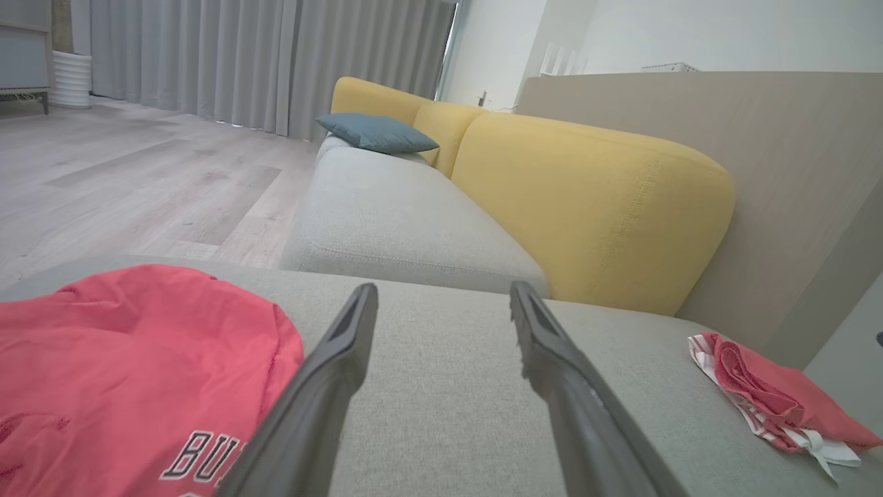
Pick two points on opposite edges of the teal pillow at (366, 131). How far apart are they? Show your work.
Actual size ≈ 64.2 cm
Endpoints: (316, 121), (437, 145)
Size in pixels = √((437 - 316)² + (145 - 121)²) = 123 px
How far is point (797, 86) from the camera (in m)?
0.647
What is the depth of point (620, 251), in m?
0.686
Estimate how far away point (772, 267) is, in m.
0.664
